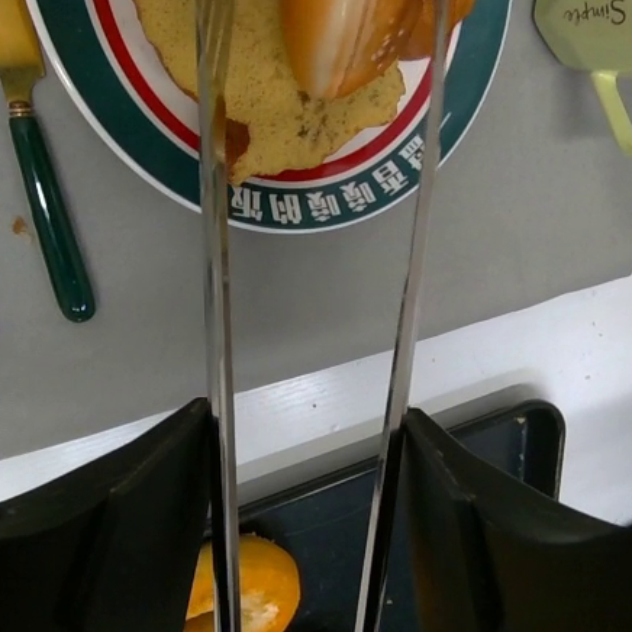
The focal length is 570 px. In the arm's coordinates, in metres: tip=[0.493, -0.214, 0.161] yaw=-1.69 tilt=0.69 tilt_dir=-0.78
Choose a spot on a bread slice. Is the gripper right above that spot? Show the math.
Bread slice: pixel (296, 131)
Going straight down, the gripper lands at: (187, 297)
Error right in the picture ~ 0.040 m
Error up in the picture ~ 0.070 m
Picture right, in the arm's axes = (cos(yaw), sin(yaw)) = (cos(-1.69), sin(-1.69)) = (-0.119, -0.993)
Picture up, in the arm's axes = (-sin(yaw), cos(yaw)) = (0.993, -0.119)
Move = error right * picture right + error up * picture up = 0.040 * (-0.119, -0.993) + 0.070 * (0.993, -0.119) = (0.065, -0.048) m
New position = tip + move = (0.493, -0.214) + (0.065, -0.048) = (0.558, -0.262) m
Length of the move = sqrt(0.065**2 + (-0.048)**2) = 0.081 m
Lined up (within 0.02 m)? 0.081 >= 0.02, so no
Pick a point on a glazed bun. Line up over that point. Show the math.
Glazed bun: pixel (345, 41)
Going straight down, the gripper lands at: (187, 297)
Error right in the picture ~ 0.047 m
Error up in the picture ~ 0.099 m
Picture right, in the arm's axes = (cos(yaw), sin(yaw)) = (cos(-1.69), sin(-1.69)) = (-0.119, -0.993)
Picture up, in the arm's axes = (-sin(yaw), cos(yaw)) = (0.993, -0.119)
Move = error right * picture right + error up * picture up = 0.047 * (-0.119, -0.993) + 0.099 * (0.993, -0.119) = (0.093, -0.058) m
New position = tip + move = (0.493, -0.214) + (0.093, -0.058) = (0.586, -0.272) m
Length of the move = sqrt(0.093**2 + (-0.058)**2) = 0.110 m
Lined up already (within 0.02 m)? 0.110 >= 0.02, so no
